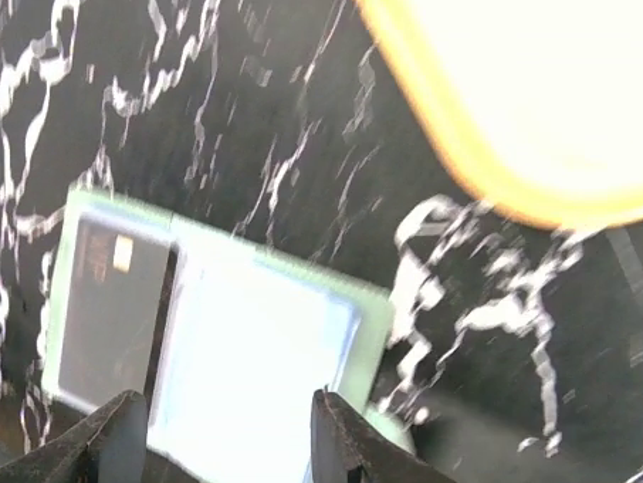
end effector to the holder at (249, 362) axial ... 6.3 centimetres.
